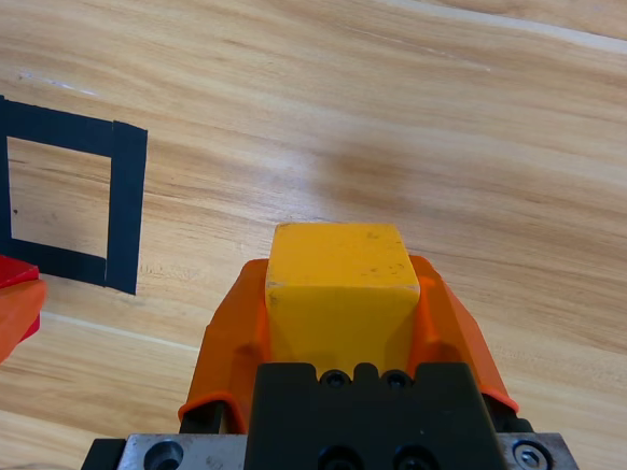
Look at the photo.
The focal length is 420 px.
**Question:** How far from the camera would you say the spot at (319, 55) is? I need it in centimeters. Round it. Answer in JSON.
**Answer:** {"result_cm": 21}

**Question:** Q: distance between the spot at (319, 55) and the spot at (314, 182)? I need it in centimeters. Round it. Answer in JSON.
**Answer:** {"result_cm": 6}

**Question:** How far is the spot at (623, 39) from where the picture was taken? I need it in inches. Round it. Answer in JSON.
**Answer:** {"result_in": 8}

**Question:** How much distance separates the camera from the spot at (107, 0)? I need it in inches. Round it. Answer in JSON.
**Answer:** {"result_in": 8}

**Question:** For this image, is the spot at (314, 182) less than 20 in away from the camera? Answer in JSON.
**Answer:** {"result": true}

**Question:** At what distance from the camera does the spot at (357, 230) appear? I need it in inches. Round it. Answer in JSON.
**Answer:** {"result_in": 5}

